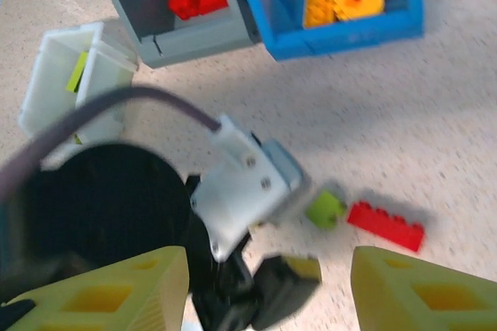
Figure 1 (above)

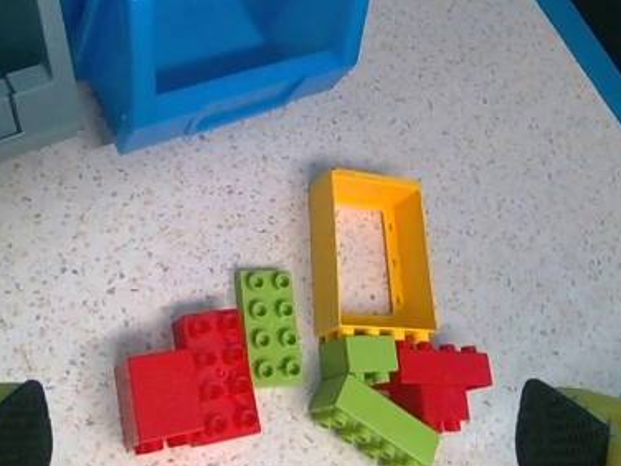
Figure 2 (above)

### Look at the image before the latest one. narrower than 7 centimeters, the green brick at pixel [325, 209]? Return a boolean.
True

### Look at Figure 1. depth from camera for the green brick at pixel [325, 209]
That's 32.1 centimeters.

